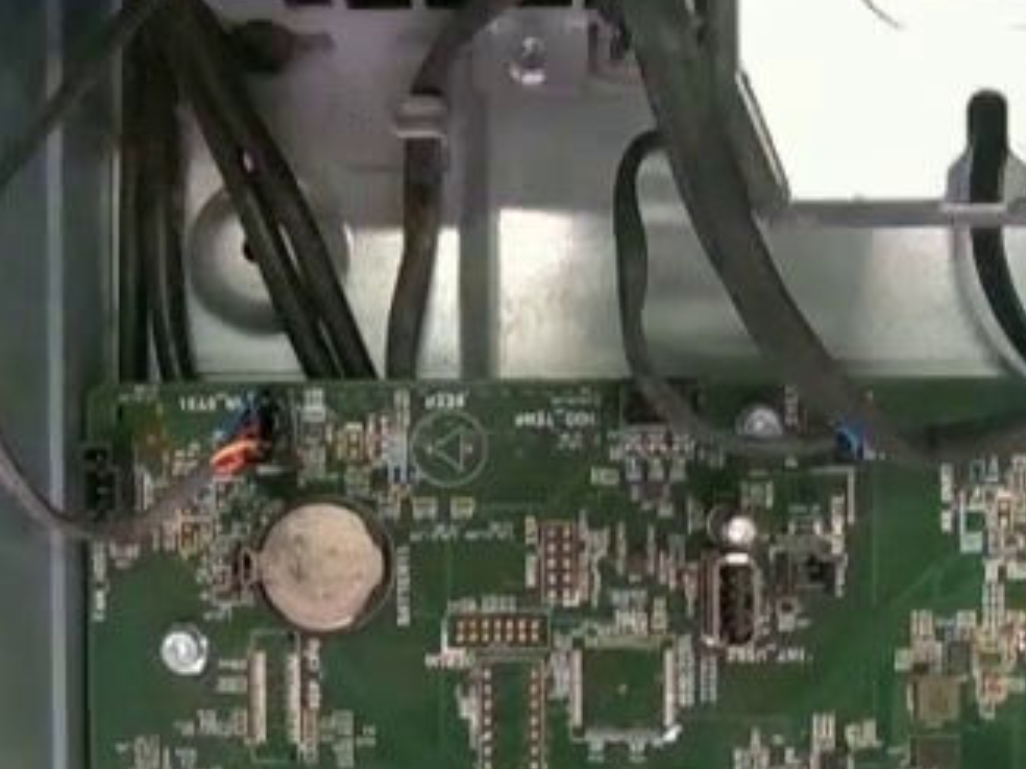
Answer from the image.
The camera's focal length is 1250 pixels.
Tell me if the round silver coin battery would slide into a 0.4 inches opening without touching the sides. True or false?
false
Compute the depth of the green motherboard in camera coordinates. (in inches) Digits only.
8.1
